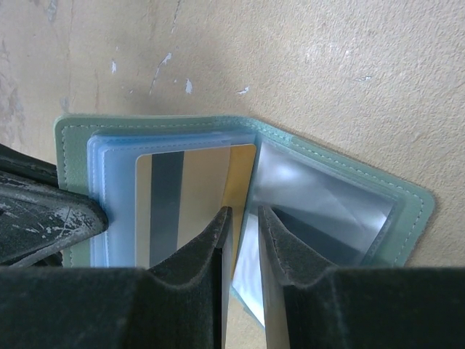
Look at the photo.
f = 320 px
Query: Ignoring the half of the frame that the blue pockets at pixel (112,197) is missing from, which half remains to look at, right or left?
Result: left
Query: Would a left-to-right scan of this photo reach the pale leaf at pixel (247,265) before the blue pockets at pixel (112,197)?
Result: no
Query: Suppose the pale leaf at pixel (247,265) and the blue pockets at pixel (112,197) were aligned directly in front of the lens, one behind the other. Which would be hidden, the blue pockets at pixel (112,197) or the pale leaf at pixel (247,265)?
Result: the pale leaf
